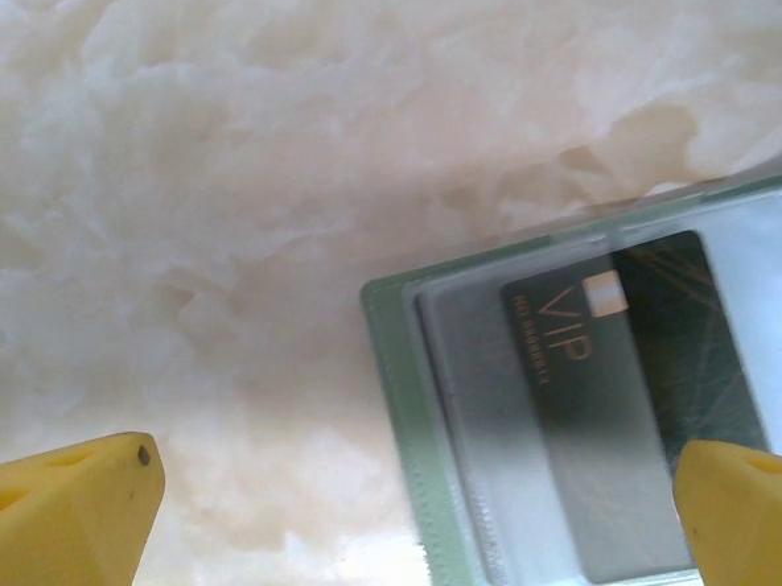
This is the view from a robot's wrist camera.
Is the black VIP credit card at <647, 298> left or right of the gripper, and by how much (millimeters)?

63 mm to the right, more or less.

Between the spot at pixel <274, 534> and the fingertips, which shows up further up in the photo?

The fingertips are further up in the photo.

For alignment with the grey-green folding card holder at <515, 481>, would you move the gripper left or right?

Right for the grey-green folding card holder at <515, 481>.

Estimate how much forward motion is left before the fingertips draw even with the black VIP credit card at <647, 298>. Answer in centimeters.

About 5.5 cm.

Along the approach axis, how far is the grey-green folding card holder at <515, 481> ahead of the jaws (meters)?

Estimated 0.036 m.

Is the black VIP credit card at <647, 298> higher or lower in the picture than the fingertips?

The black VIP credit card at <647, 298> is higher in the picture.

